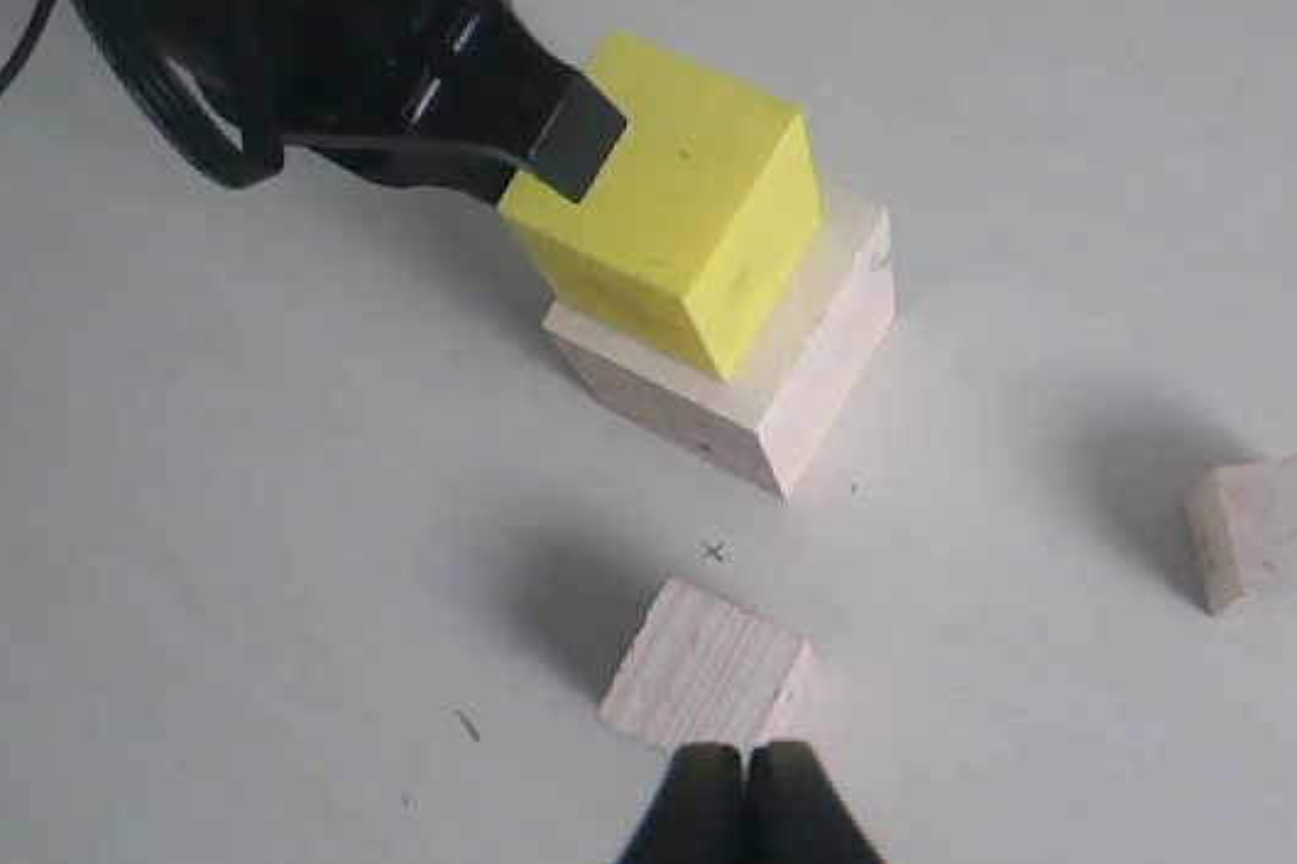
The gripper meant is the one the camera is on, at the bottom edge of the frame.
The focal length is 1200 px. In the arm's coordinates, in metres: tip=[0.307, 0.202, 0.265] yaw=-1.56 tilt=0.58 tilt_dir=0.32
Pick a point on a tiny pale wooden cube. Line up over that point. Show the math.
Tiny pale wooden cube: pixel (1281, 539)
Going straight down, the gripper lands at: (885, 773)
Offset right in the picture ~ 0.118 m
Offset up in the picture ~ 0.072 m
Picture right, in the arm's axes = (cos(yaw), sin(yaw)) = (cos(-1.56), sin(-1.56)) = (0.011, -1.000)
Picture up, in the arm's axes = (-sin(yaw), cos(yaw)) = (1.000, 0.011)
Move = offset right * picture right + offset up * picture up = 0.118 * (0.011, -1.000) + 0.072 * (1.000, 0.011) = (0.073, -0.117) m
Target = tip + move = (0.307, 0.202) + (0.073, -0.117) = (0.380, 0.085) m
Length of the move = sqrt(0.073**2 + (-0.117)**2) = 0.138 m
Lined up already (within 0.02 m)? 0.138 >= 0.02, so no
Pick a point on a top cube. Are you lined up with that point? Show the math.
Top cube: pixel (688, 238)
Going straight down, the gripper lands at: (885, 773)
Offset right in the picture ~ -0.043 m
Offset up in the picture ~ 0.133 m
Picture right, in the arm's axes = (cos(yaw), sin(yaw)) = (cos(-1.56), sin(-1.56)) = (0.011, -1.000)
Picture up, in the arm's axes = (-sin(yaw), cos(yaw)) = (1.000, 0.011)
Move = offset right * picture right + offset up * picture up = -0.043 * (0.011, -1.000) + 0.133 * (1.000, 0.011) = (0.133, 0.044) m
Target = tip + move = (0.307, 0.202) + (0.133, 0.044) = (0.440, 0.246) m
Length of the move = sqrt(0.133**2 + 0.044**2) = 0.140 m
Lined up (within 0.02 m)? 0.140 >= 0.02, so no
